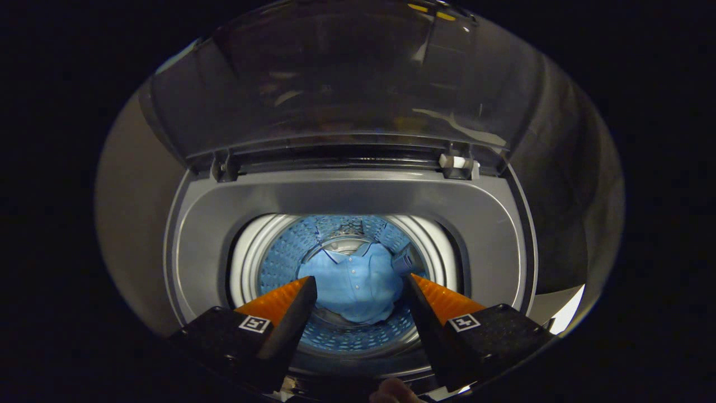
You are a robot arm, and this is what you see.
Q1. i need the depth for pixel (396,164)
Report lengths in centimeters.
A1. 13.6cm or so.

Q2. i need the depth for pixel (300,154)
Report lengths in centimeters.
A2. 13.6cm or so.

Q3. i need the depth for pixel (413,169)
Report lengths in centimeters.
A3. 13.1cm or so.

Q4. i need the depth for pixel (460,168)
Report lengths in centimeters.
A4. 12.4cm or so.

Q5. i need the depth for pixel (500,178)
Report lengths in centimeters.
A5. 13.2cm or so.

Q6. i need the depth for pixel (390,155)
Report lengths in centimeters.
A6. 13.5cm or so.

